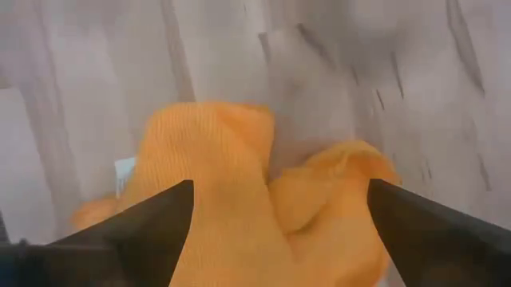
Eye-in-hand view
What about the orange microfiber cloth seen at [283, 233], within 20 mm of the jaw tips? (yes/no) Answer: no
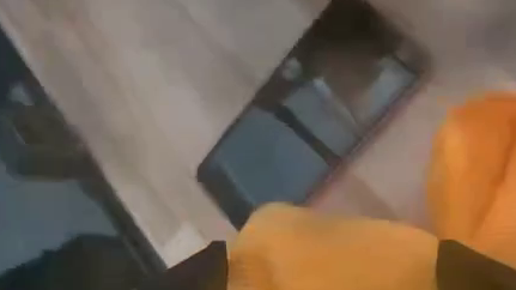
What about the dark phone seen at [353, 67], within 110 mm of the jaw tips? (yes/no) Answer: no
